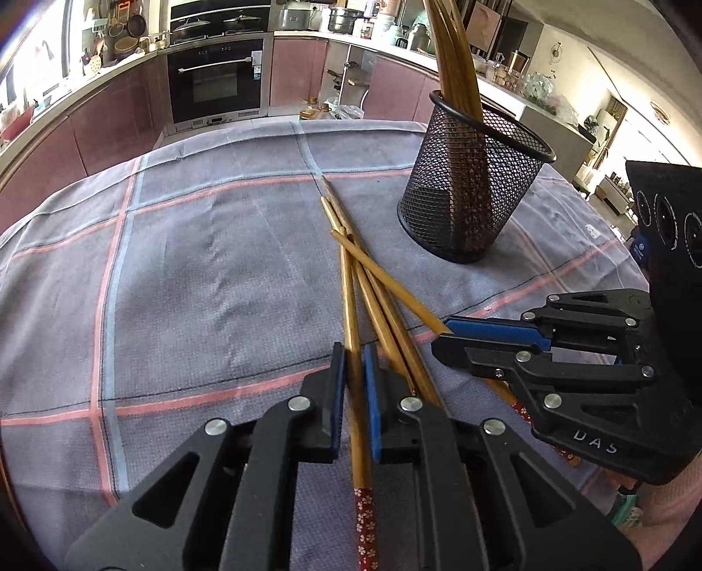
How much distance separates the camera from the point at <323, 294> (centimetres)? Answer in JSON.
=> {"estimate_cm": 14.8}
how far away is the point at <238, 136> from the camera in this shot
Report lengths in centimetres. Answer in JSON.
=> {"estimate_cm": 21.7}
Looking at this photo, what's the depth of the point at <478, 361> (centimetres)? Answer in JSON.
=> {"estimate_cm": 11.0}
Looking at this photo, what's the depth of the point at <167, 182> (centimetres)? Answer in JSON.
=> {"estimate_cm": 17.8}
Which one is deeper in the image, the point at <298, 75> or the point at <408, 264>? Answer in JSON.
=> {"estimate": "point at <298, 75>"}
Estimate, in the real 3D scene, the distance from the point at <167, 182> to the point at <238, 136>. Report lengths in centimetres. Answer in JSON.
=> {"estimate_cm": 8.3}
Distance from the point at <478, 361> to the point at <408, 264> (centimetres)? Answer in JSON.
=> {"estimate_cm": 8.2}
